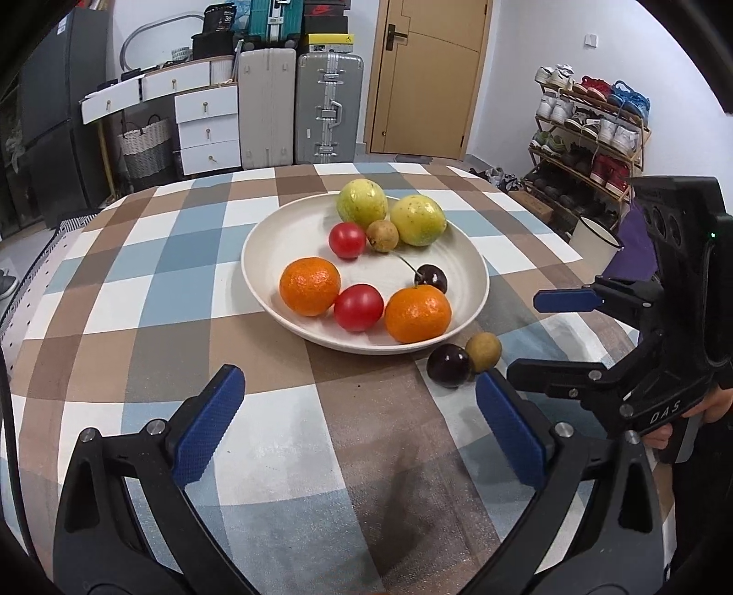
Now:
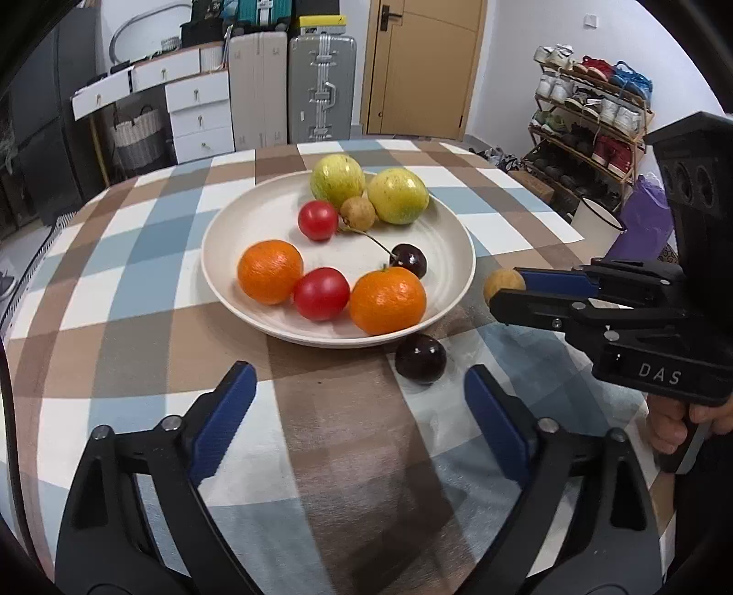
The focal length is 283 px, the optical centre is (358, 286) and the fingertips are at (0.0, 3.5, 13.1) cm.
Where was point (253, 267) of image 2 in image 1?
[298, 282]
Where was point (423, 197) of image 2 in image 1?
[442, 222]
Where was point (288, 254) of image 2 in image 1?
[330, 271]
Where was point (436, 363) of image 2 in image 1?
[464, 369]
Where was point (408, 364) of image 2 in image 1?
[439, 369]
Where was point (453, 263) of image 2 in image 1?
[468, 282]
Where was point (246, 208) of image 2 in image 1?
[277, 225]
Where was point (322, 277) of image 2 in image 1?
[360, 292]
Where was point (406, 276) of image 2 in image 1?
[435, 293]
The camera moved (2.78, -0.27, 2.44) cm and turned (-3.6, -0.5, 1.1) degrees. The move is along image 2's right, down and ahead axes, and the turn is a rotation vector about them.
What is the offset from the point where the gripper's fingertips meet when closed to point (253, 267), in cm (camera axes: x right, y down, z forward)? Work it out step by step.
In image 1: (298, 282)
Lens distortion: too large to triangulate
Estimated depth: about 18.2 cm
Right of the camera: about -7.2 cm
Down from the camera: about -1.3 cm
Offset = (right, down, depth) - fingertips = (-7.2, -1.3, 18.2) - (0.0, 3.5, 13.1) = (-7.2, -4.8, 5.1) cm
Between the fingers? no
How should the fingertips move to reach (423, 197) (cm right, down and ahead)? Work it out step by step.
In image 1: (442, 222)
Lens distortion: small
Corrected for the turn = (442, 222) rotated by (3.6, 0.5, -1.1) degrees = (445, 201)
Disparity in x = 445 - 423 = 22 px
Pixels from centre = 445 - 358 = 87 px
Depth = (focal length * move right - pixels from centre * move ahead) / disparity = (283 * 2.78 - 87 * 2.44) / 22 = (786.74 - 212.28) / 22 = 574.46 / 22 = 26.1 cm
Right of the camera: about 6.4 cm
Down from the camera: about -8.7 cm
Offset = (right, down, depth) - fingertips = (6.4, -8.7, 26.1) - (0.0, 3.5, 13.1) = (6.4, -12.2, 13.0) cm
Between the fingers? no
